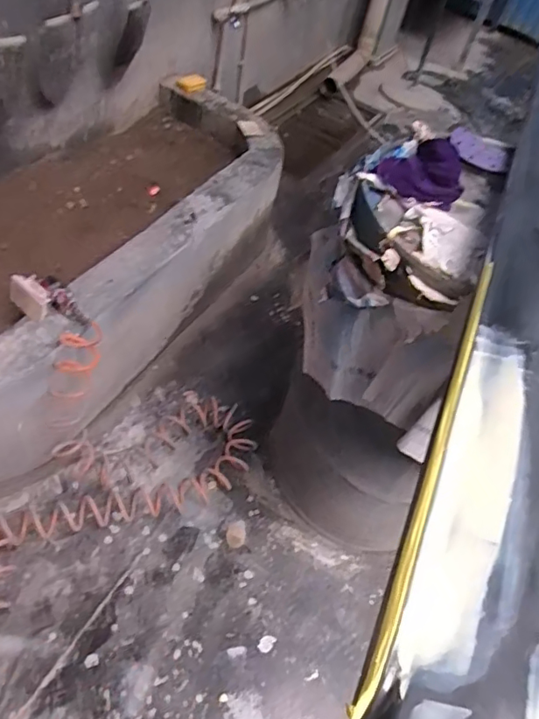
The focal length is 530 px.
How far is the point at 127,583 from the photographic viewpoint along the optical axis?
1.270m

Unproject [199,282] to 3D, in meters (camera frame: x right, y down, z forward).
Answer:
(-0.219, -0.241, 1.666)

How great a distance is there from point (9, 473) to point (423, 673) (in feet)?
3.890

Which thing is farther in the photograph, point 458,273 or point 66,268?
point 66,268

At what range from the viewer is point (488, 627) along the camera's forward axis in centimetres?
39.2

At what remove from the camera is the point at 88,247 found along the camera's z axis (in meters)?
1.609

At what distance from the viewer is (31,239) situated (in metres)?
1.443

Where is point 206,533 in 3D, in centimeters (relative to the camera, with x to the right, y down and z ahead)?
(-16.5, 45.3, 138.0)

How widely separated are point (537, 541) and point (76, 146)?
6.219ft

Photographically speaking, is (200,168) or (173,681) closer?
(173,681)

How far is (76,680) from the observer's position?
1125 mm

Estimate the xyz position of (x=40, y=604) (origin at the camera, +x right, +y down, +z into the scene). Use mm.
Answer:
(-520, 557, 1202)

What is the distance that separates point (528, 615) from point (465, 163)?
2.874 ft

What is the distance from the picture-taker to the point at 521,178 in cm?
93.9

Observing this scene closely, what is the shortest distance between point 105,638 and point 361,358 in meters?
0.852

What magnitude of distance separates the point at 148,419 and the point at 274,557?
54.0cm

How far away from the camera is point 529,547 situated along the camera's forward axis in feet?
1.434

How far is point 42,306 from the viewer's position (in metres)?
1.177

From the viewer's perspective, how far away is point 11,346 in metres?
1.161

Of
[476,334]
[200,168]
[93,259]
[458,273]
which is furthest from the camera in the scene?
[200,168]

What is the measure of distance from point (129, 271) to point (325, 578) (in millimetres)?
936

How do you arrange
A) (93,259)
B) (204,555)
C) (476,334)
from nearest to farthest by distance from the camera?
(476,334), (204,555), (93,259)

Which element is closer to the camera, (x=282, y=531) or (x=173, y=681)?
(x=173, y=681)
